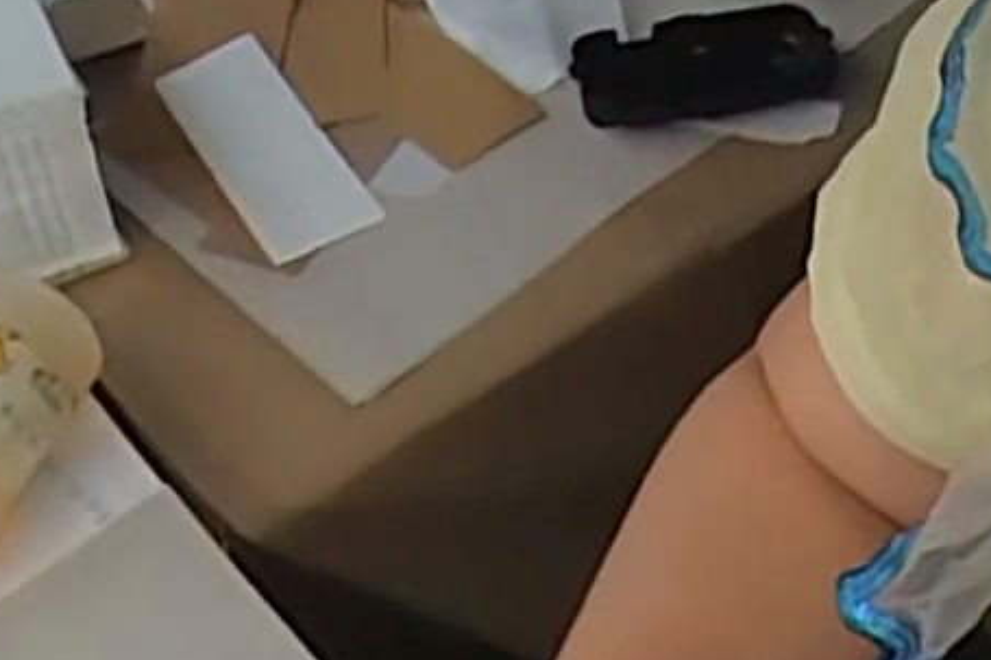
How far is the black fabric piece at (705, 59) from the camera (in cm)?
69.6
